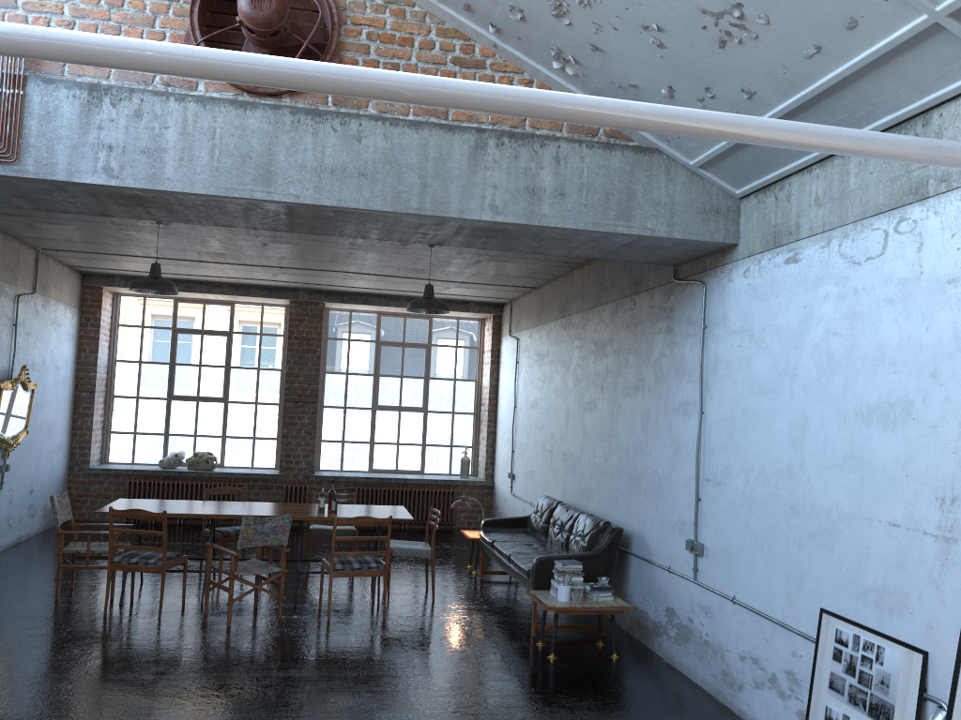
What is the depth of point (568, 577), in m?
7.41
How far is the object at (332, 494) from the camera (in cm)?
902.2
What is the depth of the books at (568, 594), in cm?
738.9
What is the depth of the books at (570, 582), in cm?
740.9
